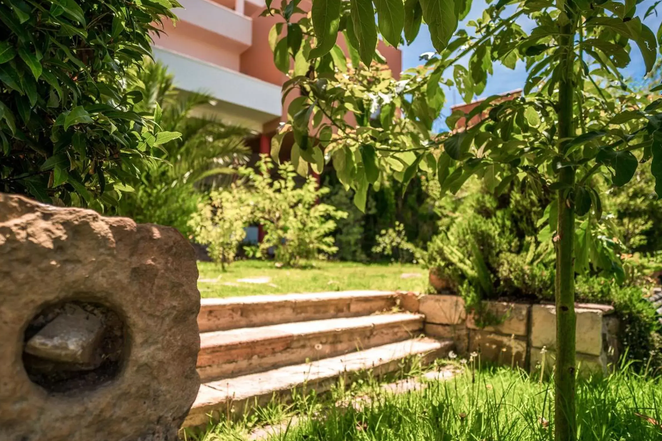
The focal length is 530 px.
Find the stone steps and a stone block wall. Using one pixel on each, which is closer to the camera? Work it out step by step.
Stone steps: at (308, 378), depth ~ 286.1 cm
Stone block wall: at (520, 331), depth ~ 351.3 cm
Compare the depths: 286.1 < 351.3
Closer to the camera: stone steps
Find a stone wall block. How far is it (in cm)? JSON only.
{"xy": [582, 329], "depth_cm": 320.7}
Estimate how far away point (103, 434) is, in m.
1.249
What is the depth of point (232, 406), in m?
2.523
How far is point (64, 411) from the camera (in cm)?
120.8
